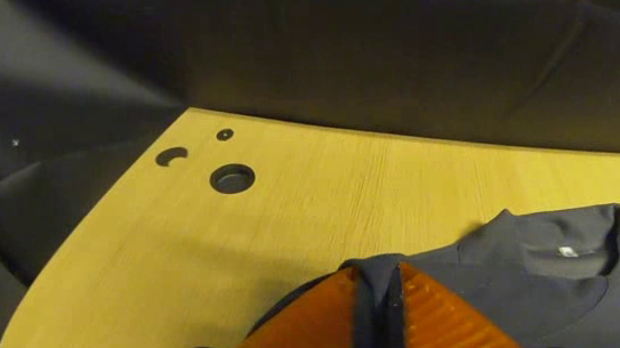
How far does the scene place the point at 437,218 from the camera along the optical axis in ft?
1.22

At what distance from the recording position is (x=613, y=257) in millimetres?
281

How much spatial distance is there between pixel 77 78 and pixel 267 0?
1.097 feet

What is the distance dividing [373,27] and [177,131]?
13.01 inches

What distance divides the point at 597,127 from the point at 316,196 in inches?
14.68

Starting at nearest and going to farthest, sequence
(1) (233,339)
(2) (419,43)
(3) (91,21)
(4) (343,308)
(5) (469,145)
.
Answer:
(4) (343,308), (1) (233,339), (2) (419,43), (3) (91,21), (5) (469,145)

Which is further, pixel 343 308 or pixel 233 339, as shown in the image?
pixel 233 339

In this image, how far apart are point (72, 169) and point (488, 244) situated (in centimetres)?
60.0

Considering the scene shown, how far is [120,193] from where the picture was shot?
0.42 metres

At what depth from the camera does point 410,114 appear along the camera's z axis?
16.31 inches

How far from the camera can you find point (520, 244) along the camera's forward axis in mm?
313

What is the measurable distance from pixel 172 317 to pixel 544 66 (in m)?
0.46

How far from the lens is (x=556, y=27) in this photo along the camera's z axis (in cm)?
26.1

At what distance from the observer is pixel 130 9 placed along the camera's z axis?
34.0cm

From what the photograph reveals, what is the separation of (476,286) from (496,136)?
0.788 ft

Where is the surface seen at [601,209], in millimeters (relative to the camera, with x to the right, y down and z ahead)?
(332, 67, 330)

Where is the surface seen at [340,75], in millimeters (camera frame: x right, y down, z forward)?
(32, -119, 378)

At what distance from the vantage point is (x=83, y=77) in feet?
1.45

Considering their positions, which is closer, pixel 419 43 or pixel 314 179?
pixel 419 43

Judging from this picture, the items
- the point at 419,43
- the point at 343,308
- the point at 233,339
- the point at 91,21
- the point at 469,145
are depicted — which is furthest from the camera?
the point at 469,145

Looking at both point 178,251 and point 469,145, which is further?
point 469,145

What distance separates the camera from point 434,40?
1.017ft

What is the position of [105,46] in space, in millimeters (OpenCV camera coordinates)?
(-277, -167, 399)
